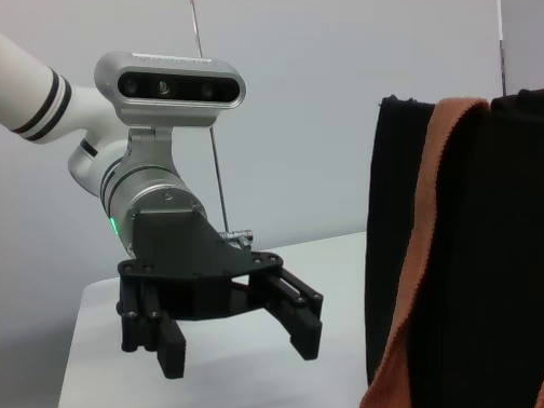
what is distance between pixel 275,304 and pixel 298,157
Use centimetres. ~51.3 cm
What's the spatial distance between pixel 460,382 and pixel 18,174 in centimetres? ~69.0 cm
What's the camera depth reading for pixel 159,30 in centimetres? ~83.3 cm
In terms of distance from the camera, does pixel 298,157 exceed pixel 460,382? Yes
